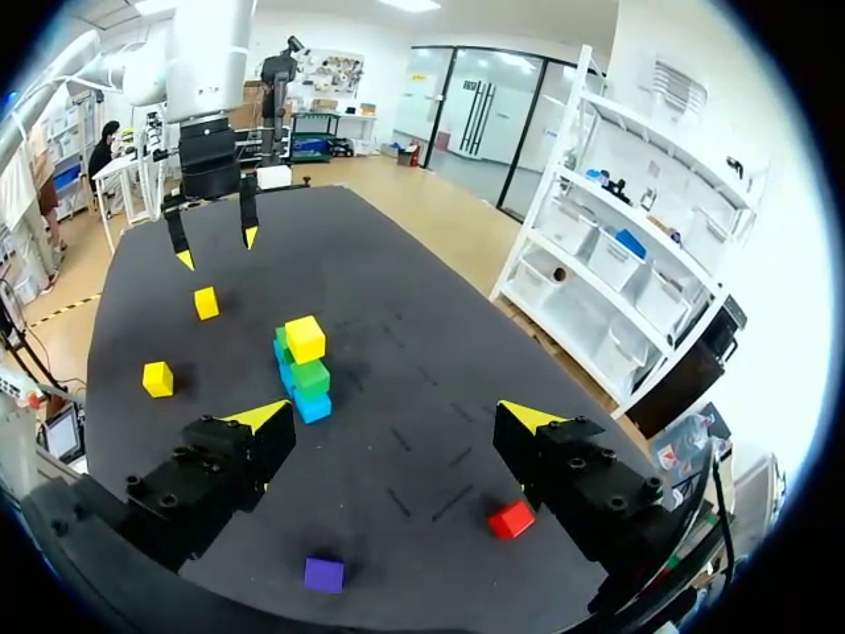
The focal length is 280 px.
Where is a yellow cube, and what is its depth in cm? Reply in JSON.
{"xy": [306, 340], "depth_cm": 24.1}
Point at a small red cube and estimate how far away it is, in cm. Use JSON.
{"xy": [515, 518], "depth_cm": 19.8}
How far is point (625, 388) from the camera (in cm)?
119.1
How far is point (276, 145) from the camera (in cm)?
205.4
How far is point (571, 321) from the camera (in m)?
1.525
